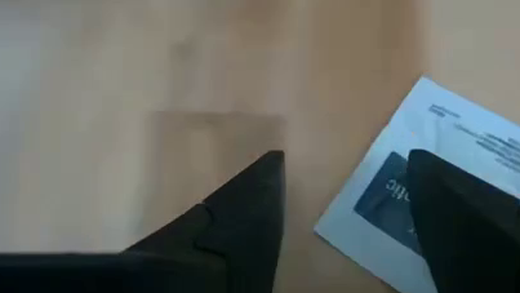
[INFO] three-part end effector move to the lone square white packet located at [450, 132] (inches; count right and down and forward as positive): [+1.2, -0.2, +0.6]
